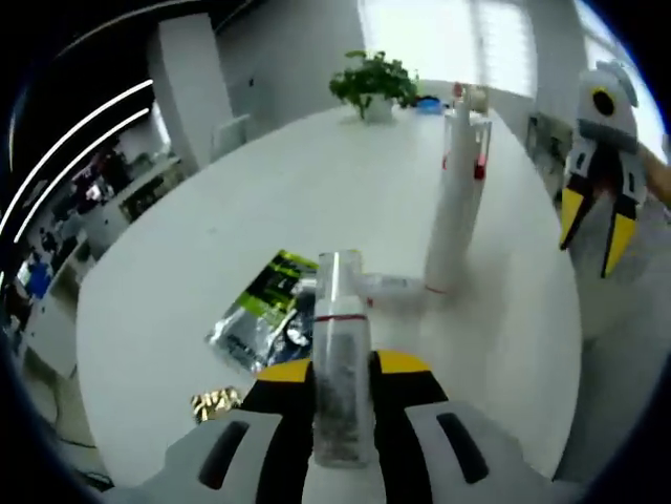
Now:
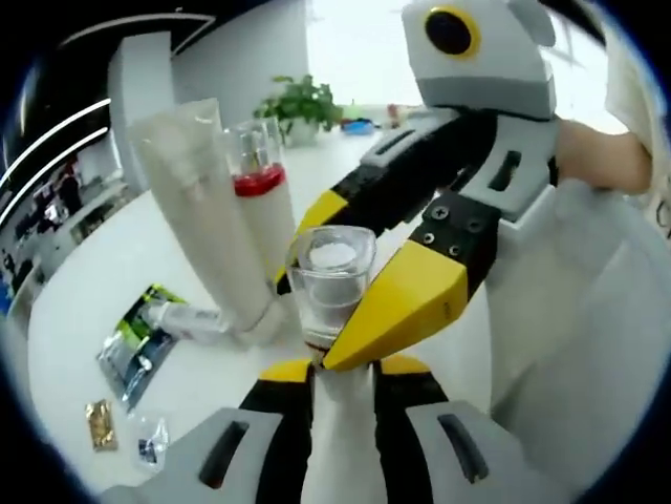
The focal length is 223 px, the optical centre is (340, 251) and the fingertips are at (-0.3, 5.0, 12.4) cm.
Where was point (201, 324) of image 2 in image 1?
[392, 293]
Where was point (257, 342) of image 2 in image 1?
[436, 306]
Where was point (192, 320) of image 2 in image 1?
[378, 289]
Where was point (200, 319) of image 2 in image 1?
[389, 287]
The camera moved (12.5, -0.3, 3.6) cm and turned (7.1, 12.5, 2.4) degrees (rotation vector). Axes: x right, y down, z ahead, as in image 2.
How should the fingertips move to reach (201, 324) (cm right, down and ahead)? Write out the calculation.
Same point in image 1: (392, 293)
Lens distortion: too large to triangulate
Depth ≈ 15.9 cm
Right of the camera ≈ -12.1 cm
Down from the camera ≈ 6.4 cm
From the fingertips = (right, down, depth) − fingertips = (-12.1, 6.4, 15.9) − (-0.3, 5.0, 12.4) = (-11.8, 1.4, 3.5) cm
Is that point where the fingertips would close? no
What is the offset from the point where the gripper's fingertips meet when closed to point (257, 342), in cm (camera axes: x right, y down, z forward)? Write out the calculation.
Same point in image 1: (436, 306)
Lens distortion: too large to triangulate
Depth ≈ 17.0 cm
Right of the camera ≈ -7.1 cm
Down from the camera ≈ 7.8 cm
From the fingertips = (right, down, depth) − fingertips = (-7.1, 7.8, 17.0) − (-0.3, 5.0, 12.4) = (-6.8, 2.8, 4.6) cm
Is that point where the fingertips would close? no
